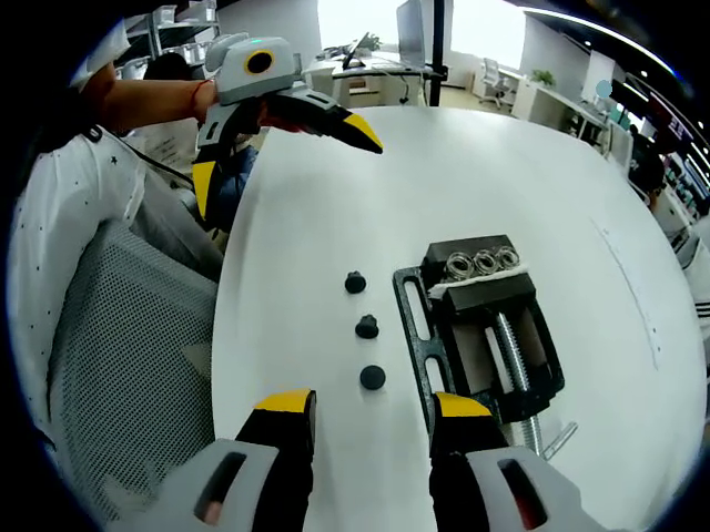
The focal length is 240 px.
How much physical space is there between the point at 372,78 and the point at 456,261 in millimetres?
3304

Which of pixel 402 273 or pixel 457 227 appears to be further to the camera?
pixel 457 227

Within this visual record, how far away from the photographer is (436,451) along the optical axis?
0.210 feet

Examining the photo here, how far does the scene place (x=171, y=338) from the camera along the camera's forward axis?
0.544 ft

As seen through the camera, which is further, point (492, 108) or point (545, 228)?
point (492, 108)

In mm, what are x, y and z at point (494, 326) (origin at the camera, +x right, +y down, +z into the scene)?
(99, 36, 161)

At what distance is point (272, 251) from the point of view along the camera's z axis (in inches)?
9.38

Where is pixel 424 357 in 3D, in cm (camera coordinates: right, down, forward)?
(4.5, 6.0, 17.1)

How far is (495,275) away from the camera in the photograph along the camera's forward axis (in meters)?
0.158

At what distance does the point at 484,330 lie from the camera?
163 millimetres

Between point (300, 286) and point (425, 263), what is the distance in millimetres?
116

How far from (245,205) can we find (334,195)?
12.8 centimetres

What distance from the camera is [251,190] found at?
30.4cm

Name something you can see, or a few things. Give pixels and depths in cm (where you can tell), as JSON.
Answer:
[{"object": "mesh chair", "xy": [121, 366]}, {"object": "vials", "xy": [482, 264], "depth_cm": 16.0}]

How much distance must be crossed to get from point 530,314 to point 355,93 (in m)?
3.212

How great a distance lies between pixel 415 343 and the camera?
17.8 cm

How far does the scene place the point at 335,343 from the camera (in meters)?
0.185

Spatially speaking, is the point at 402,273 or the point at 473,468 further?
the point at 402,273
